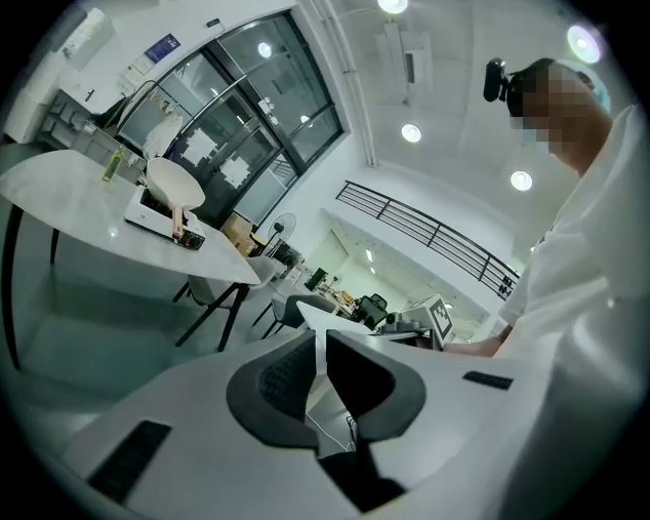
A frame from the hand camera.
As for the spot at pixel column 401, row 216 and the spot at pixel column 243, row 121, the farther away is the spot at pixel column 401, row 216.
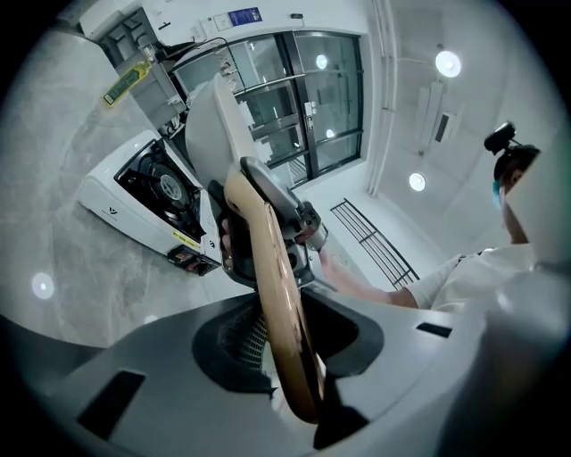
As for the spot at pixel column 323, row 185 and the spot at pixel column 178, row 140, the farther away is the spot at pixel column 323, row 185.
